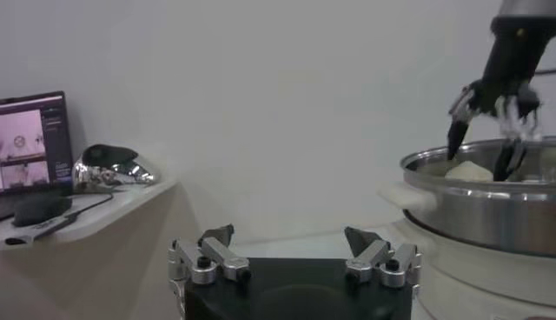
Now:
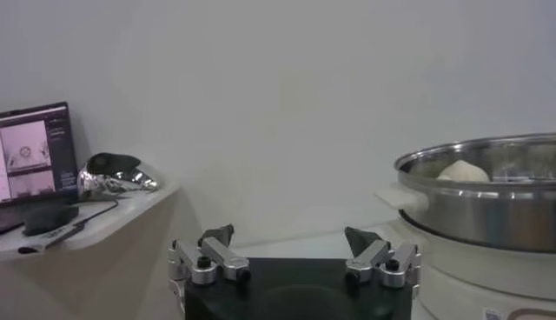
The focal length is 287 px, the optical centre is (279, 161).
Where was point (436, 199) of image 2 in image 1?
[444, 199]
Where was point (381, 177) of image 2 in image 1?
[383, 178]
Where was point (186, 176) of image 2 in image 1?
[184, 171]
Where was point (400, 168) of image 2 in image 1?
[407, 166]
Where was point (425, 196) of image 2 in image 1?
[432, 195]
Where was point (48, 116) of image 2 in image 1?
[44, 106]
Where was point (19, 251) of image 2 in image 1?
[6, 242]
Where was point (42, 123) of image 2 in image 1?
[37, 112]
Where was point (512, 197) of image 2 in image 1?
[525, 199]
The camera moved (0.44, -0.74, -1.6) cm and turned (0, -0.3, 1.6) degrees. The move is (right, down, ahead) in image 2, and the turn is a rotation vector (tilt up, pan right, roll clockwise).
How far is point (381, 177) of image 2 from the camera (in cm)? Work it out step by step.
Match in image 1: (383, 178)
Lens distortion: small
Without the rotation = (383, 178) rotated by (0, 0.3, -1.6) degrees = (385, 175)
Disparity in x = 385 − 381 = 4 px, too small to triangulate
Depth by eye ≈ 72.9 cm
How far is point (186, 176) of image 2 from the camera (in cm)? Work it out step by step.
Match in image 1: (184, 171)
Lens distortion: small
Without the rotation = (184, 171) rotated by (0, 0.3, -1.6) degrees = (186, 174)
Disparity in y = 174 − 176 = -2 px, too small to triangulate
Depth by eye ≈ 76.1 cm
